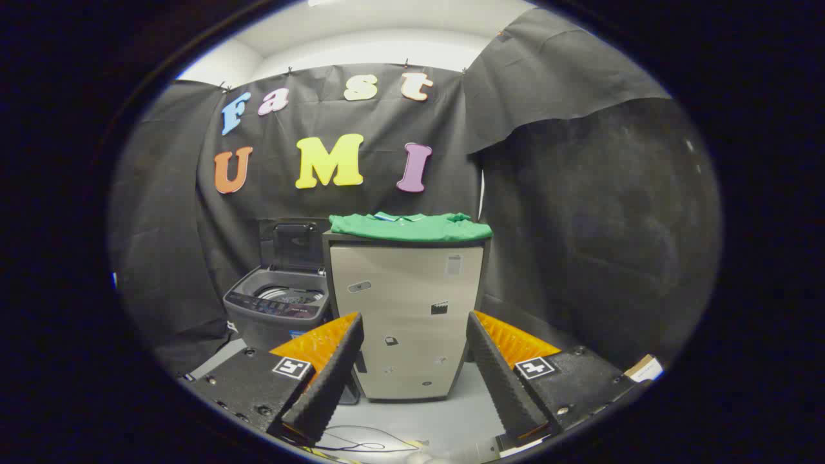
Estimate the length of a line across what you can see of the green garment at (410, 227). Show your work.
Actual size: about 35.8 cm
Edge pixels: (331, 226), (490, 228)
Size in pixels = sqrt((490 - 331)^2 + (228 - 226)^2) = 159 px
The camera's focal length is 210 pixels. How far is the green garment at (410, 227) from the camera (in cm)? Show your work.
Distance = focal length * actual size / size in pixels = 210 * 35.8 / 159 = 47.3 cm
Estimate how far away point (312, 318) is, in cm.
45.9
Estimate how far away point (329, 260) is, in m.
0.429
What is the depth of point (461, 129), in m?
1.004
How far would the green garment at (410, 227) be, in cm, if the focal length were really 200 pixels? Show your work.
Distance = focal length * actual size / size in pixels = 200 * 35.8 / 159 = 45.0 cm
